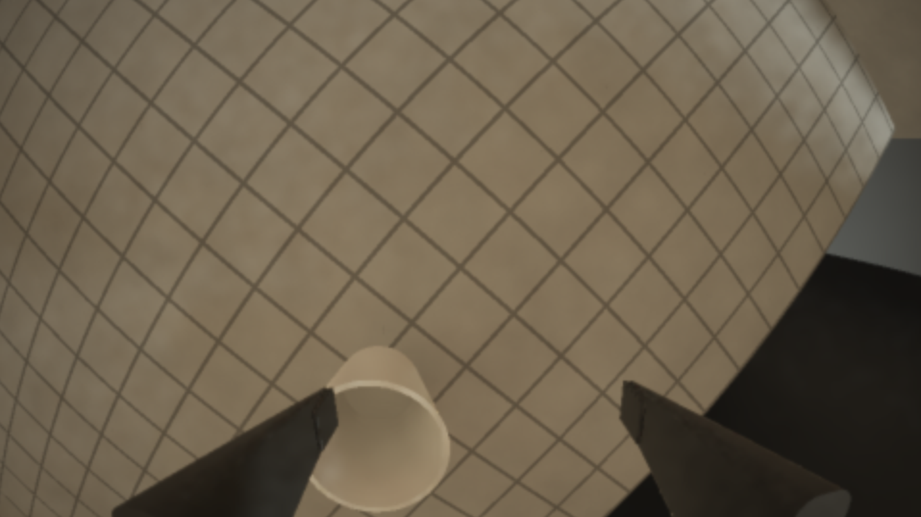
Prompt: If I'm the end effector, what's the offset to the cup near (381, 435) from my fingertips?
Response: 6.3 cm left, 7.4 cm down, 11.3 cm forward

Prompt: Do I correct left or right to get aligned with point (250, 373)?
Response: left

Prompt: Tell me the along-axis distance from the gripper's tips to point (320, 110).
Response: 12.7 cm

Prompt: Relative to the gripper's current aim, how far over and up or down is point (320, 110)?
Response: 9.7 cm left, 13.5 cm up

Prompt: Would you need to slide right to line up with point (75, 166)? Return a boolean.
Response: false

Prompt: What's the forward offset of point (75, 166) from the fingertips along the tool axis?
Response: 9.7 cm

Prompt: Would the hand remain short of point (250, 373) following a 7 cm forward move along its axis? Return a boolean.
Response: true

